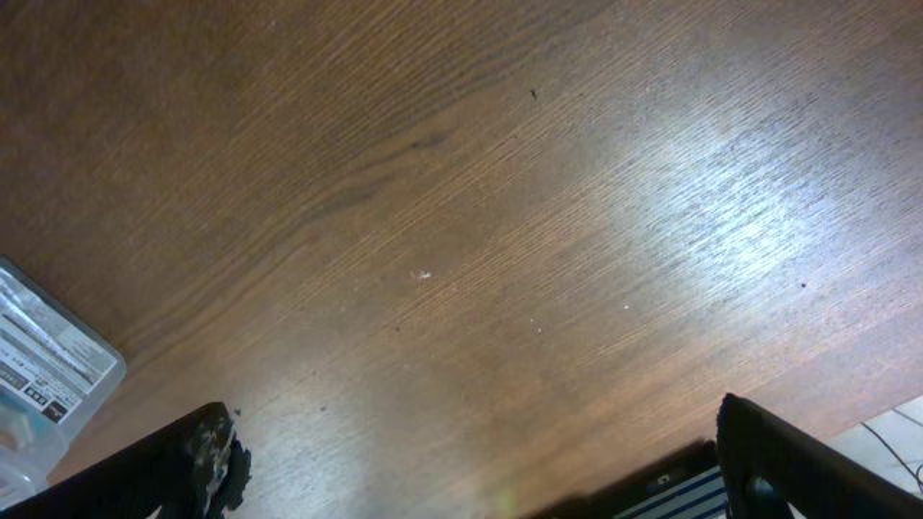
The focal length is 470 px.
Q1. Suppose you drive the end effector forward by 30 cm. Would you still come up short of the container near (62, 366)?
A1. No.

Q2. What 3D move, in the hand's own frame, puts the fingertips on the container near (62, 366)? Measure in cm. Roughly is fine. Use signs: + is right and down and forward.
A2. [-23, 10, 14]

